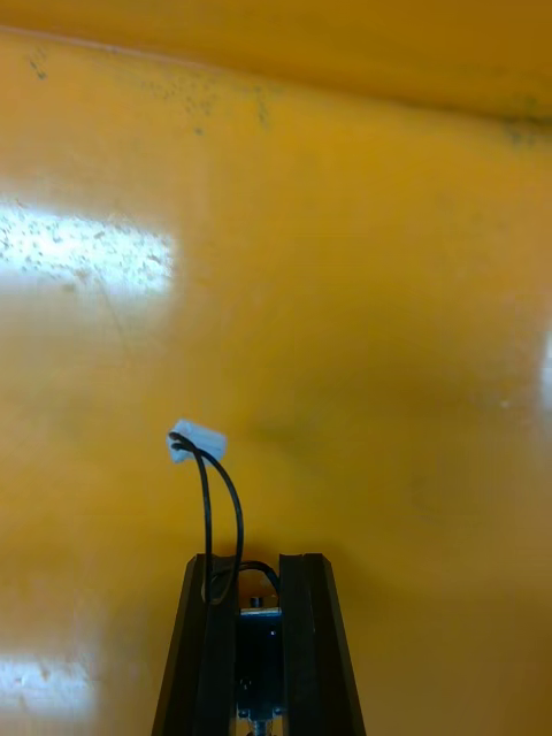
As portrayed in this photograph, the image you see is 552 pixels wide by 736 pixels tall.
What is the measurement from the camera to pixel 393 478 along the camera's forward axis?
11.0 centimetres

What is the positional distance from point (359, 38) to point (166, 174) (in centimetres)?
5.0

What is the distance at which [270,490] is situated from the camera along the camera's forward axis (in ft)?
0.357

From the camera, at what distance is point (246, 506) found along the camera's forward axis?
0.109m

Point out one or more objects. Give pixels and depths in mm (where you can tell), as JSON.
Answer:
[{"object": "small white plug", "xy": [199, 441], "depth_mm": 108}, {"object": "black cable", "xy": [206, 507]}]

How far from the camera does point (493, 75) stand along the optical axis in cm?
9.5

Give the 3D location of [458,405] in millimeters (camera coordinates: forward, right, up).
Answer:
(110, 47, -12)

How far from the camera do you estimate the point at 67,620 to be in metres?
0.107

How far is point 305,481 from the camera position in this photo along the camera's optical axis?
0.358 feet

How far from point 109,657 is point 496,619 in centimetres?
9.6

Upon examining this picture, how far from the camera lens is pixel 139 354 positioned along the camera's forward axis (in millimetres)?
107

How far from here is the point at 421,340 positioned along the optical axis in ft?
0.359

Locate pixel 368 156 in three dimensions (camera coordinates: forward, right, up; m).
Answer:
(0.108, 0.025, 0.048)

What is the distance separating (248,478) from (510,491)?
6.5 centimetres

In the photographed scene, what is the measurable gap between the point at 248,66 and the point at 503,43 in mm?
53
